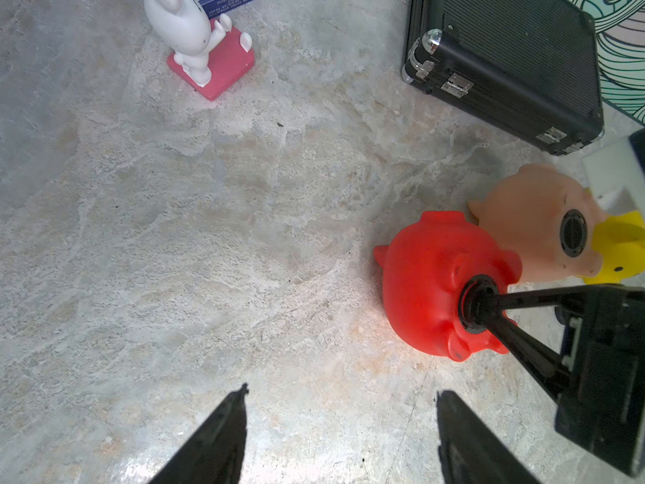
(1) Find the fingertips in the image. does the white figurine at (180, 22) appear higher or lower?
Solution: Higher
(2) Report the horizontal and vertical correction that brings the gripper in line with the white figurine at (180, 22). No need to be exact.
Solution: Left 11 centimetres, up 13 centimetres
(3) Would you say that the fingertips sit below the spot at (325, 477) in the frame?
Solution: No
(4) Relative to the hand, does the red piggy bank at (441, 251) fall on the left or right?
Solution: Right
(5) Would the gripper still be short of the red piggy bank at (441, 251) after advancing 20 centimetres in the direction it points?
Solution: No
